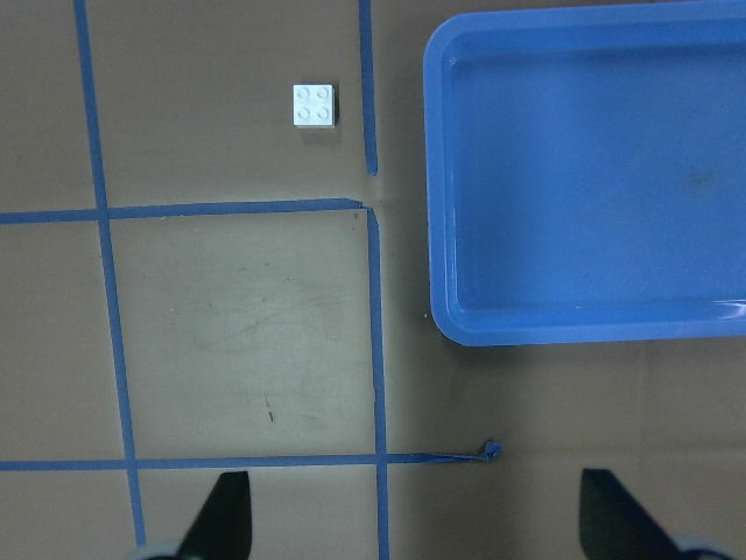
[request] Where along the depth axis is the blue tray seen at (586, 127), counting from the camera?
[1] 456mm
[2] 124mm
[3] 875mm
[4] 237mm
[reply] 1
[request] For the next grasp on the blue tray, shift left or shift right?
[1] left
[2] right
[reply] 2
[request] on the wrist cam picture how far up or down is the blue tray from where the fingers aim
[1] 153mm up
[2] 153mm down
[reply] 1
